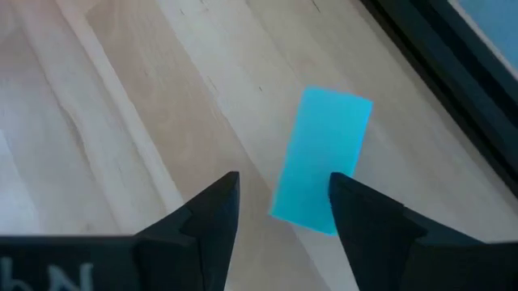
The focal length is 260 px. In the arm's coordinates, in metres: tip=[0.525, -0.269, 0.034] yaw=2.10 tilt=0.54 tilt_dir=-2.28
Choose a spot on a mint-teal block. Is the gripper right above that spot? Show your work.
Mint-teal block: pixel (321, 158)
Where the gripper would land: (285, 187)
Offset right in the image ≈ 0.017 m
Offset up in the image ≈ 0.013 m
Image right, in the arm's axes = (cos(yaw), sin(yaw)) = (cos(2.10), sin(2.10)) = (-0.505, 0.863)
Image up, in the arm's axes = (-sin(yaw), cos(yaw)) = (-0.863, -0.505)
Move = offset right · image right + offset up · image up = 0.017 · (-0.505, 0.863) + 0.013 · (-0.863, -0.505) = (-0.020, 0.008) m
Goal = tip + move = (0.525, -0.269) + (-0.020, 0.008) = (0.505, -0.261) m
Distance to move = √((-0.020)² + 0.008²) = 0.022 m
Lined up (within 0.02 m)? 0.022 ≥ 0.02, so no
